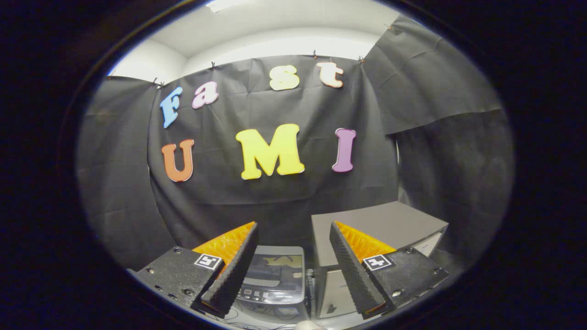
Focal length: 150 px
Operator: Distance of point (327, 143) from the lens, in inches? Round it.
Robot: 33 in
Operator: In this picture, how far from the camera is the grey cabinet at (376, 228), in inches? Round it.
Robot: 13 in
Operator: Which of these two is further from the camera: point (416, 156), point (318, 230)?
Robot: point (416, 156)
